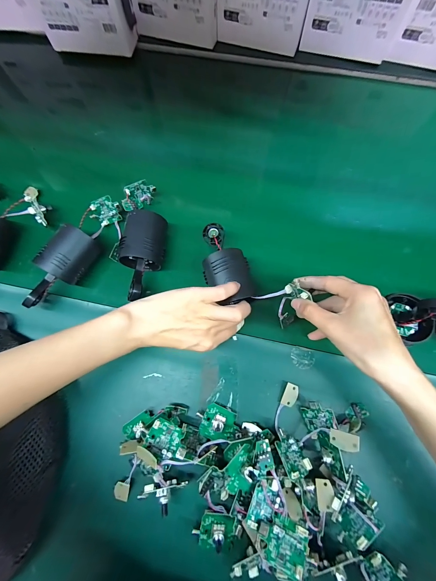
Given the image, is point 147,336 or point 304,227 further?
point 304,227

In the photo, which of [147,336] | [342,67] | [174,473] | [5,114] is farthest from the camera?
[5,114]

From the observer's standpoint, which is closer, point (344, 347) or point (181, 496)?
point (344, 347)

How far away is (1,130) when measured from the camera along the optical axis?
736 mm

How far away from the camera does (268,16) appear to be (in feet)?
1.332

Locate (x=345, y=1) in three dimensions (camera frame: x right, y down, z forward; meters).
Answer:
(0.201, -0.455, 0.380)

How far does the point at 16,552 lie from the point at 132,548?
110 millimetres

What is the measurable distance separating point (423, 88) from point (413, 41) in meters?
0.097

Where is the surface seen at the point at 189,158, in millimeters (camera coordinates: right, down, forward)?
(-81, -380, 695)

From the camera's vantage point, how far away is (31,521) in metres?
0.243

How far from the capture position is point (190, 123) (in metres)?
0.614

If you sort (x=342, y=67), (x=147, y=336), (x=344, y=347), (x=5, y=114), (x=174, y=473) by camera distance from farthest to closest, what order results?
(x=5, y=114) > (x=342, y=67) > (x=174, y=473) > (x=147, y=336) > (x=344, y=347)

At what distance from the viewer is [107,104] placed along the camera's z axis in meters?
0.553

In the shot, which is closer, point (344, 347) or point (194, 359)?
point (344, 347)

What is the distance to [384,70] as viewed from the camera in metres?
0.447

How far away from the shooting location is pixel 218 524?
0.820 ft

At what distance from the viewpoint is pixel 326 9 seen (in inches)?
15.48

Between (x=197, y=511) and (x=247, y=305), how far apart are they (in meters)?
0.230

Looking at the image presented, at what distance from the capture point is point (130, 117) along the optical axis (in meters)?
0.585

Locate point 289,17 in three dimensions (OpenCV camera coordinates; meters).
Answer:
(0.118, -0.451, 0.399)

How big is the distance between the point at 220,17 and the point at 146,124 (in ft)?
0.872

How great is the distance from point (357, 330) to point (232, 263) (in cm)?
15.0

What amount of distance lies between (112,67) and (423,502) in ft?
2.775
